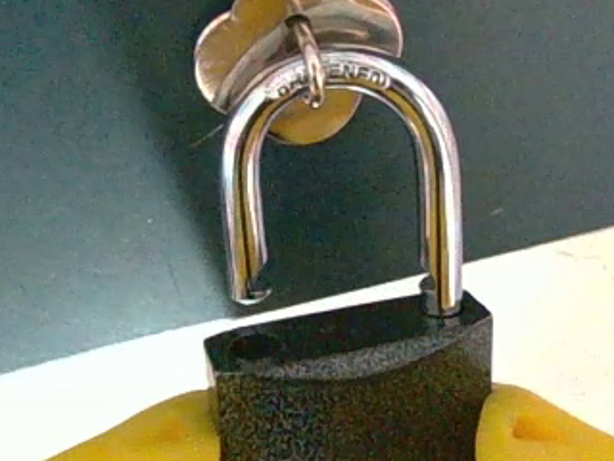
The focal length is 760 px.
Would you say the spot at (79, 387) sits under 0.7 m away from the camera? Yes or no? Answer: yes
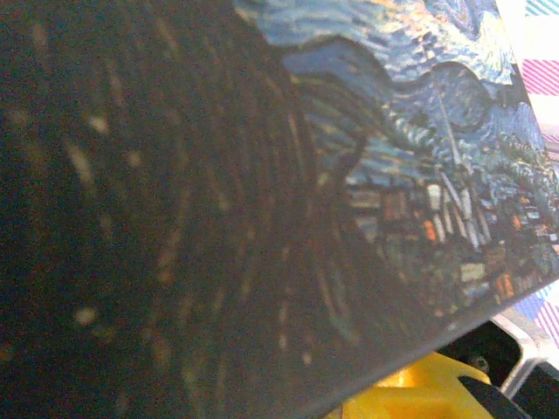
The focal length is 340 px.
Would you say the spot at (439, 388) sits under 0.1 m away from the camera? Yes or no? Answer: yes
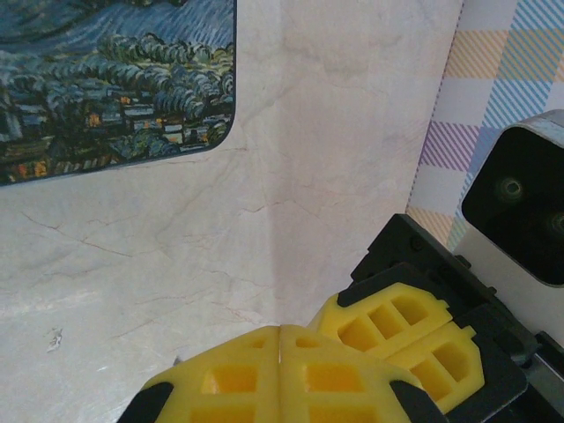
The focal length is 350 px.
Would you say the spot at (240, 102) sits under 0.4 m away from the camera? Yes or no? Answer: yes
